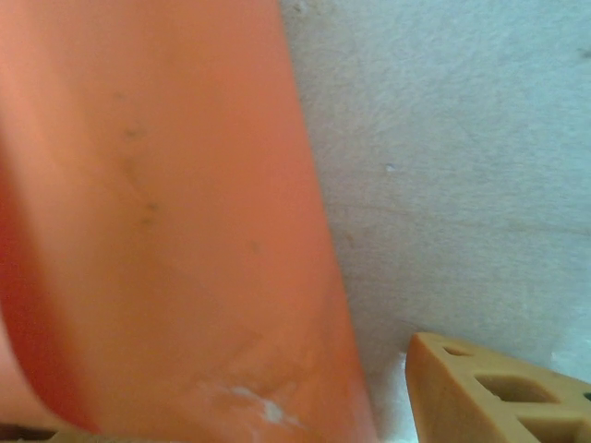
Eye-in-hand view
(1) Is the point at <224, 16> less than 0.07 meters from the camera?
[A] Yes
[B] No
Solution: B
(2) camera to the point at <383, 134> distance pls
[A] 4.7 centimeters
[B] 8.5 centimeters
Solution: B
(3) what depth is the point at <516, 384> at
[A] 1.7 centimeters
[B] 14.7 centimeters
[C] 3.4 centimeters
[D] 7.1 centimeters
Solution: D
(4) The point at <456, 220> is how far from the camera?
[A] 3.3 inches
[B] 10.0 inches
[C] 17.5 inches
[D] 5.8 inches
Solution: A
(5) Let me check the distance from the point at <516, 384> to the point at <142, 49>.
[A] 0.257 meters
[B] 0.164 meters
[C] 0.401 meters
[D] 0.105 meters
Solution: D
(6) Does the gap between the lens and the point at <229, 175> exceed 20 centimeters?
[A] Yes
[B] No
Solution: B
